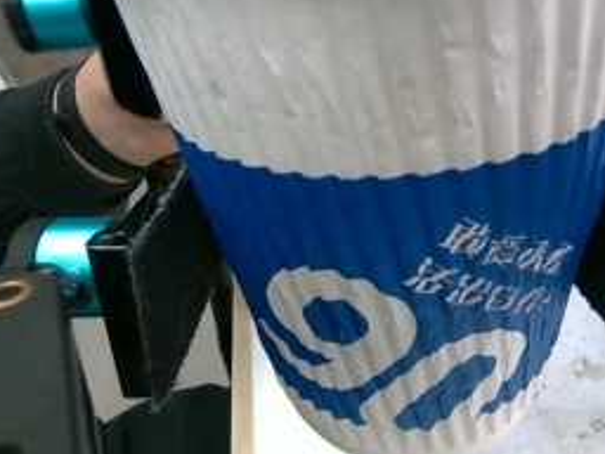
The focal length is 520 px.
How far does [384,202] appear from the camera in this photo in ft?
0.212

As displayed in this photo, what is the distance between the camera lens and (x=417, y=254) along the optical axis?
0.228 ft

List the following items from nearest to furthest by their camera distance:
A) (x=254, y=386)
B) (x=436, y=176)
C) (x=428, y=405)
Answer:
(x=436, y=176) → (x=428, y=405) → (x=254, y=386)

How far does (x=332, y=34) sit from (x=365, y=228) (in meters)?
0.026

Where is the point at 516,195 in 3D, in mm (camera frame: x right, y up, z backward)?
(28, 4, -65)

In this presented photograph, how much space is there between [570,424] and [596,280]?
17.0 centimetres

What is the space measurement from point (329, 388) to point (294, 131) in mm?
54

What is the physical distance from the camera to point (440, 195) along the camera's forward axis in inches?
2.49

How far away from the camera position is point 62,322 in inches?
2.60

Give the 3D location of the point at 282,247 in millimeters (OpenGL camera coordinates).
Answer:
(-3, -3, -75)

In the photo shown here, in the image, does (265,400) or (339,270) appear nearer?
(339,270)

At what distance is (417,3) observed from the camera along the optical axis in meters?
0.048

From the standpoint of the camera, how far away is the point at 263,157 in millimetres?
65

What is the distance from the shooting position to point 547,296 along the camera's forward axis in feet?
0.268

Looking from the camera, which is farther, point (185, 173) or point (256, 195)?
point (185, 173)

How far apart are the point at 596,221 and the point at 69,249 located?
88mm

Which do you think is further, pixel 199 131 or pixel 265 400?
pixel 265 400

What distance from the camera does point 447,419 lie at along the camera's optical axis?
3.73 inches

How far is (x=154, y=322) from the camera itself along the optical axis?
8.4 cm

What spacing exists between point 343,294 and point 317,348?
0.61 inches

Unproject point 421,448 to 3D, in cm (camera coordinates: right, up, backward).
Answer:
(2.4, -4.4, -10.1)

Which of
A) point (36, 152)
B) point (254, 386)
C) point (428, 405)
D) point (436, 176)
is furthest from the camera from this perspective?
point (254, 386)
